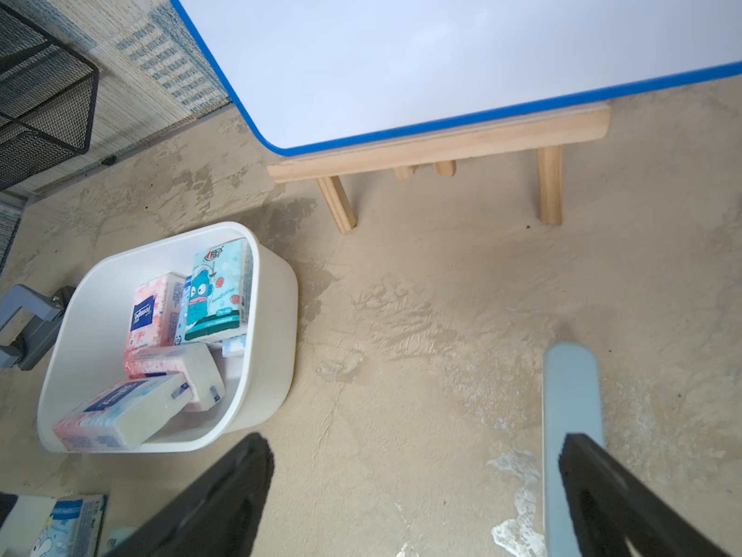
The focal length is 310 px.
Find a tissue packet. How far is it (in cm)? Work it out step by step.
Position in the image: (223, 265)
Edge pixels: (215, 341), (223, 244)
Size in pixels = sqrt((223 - 215)**2 + (341 - 244)**2) = 97 px
Physical size ~ 7.7 cm
Distance = focal length * physical size / size in pixels = 310 * 7.7 / 97 = 24.6 cm
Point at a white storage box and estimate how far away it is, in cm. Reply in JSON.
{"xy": [84, 370], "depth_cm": 30.5}
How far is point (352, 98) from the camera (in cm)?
19.5
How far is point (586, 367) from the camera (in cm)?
17.3
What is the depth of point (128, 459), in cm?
31.8
